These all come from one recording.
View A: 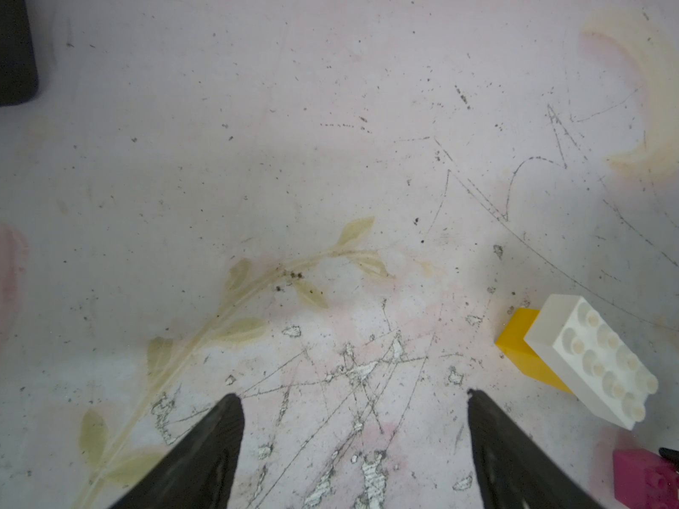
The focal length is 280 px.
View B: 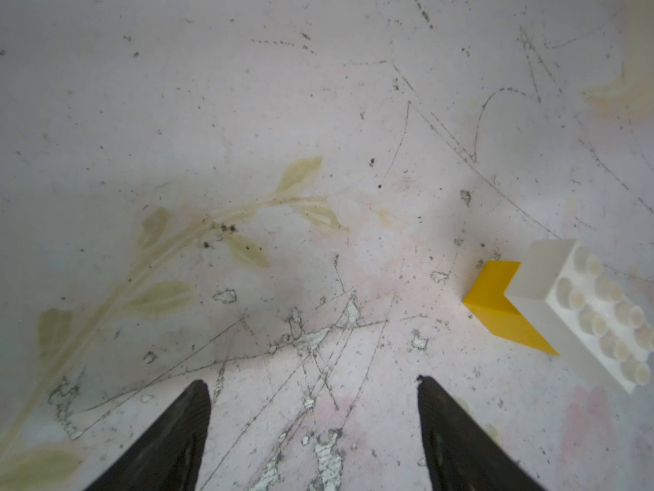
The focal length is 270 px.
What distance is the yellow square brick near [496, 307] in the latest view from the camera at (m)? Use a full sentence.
The camera sees the yellow square brick near [496, 307] in the latest view at a depth of 0.153 m.

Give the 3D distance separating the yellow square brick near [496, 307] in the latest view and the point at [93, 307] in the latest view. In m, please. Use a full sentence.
The distance of the yellow square brick near [496, 307] in the latest view from the point at [93, 307] in the latest view is about 0.197 m.

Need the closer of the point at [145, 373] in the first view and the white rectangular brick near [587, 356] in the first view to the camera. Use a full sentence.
Weighing the point at [145, 373] in the first view against the white rectangular brick near [587, 356] in the first view for camera distance, the nearer is the white rectangular brick near [587, 356] in the first view.

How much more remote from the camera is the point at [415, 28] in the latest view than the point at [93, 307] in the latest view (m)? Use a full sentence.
Relative to the camera, the point at [415, 28] in the latest view is deeper than the point at [93, 307] in the latest view by 0.053 m.

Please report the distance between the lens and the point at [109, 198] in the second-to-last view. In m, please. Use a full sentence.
The distance between the lens and the point at [109, 198] in the second-to-last view is 0.162 m.

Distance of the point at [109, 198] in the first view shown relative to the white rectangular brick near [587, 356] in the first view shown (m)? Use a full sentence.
Measured in 3D, the distance from the white rectangular brick near [587, 356] in the first view shown to the point at [109, 198] in the first view shown is 0.263 m.

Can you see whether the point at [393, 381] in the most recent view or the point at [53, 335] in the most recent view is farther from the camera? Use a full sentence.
Comparing the point at [393, 381] in the most recent view with the point at [53, 335] in the most recent view, the object at greater depth is the point at [393, 381] in the most recent view.

